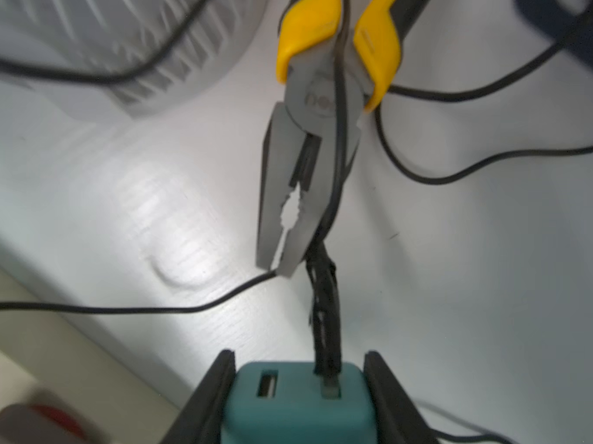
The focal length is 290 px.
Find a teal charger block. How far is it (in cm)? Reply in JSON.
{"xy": [294, 426], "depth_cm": 6.7}
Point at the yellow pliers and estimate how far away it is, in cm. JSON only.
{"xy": [298, 160], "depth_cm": 9.5}
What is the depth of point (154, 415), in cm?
13.5
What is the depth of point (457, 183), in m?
0.139
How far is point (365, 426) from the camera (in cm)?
6.9
